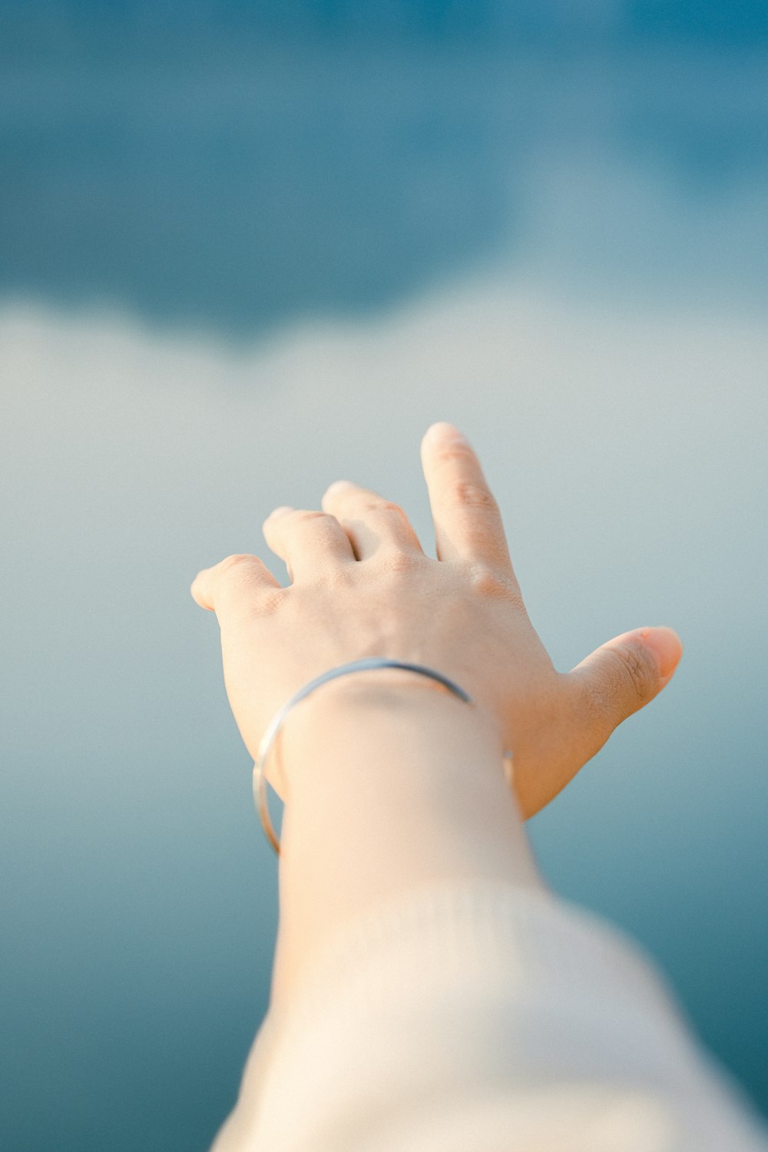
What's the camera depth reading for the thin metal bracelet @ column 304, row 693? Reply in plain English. The z-distance from the camera to the thin metal bracelet @ column 304, row 693 is 42.2 centimetres.
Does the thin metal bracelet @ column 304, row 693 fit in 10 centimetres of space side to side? Yes
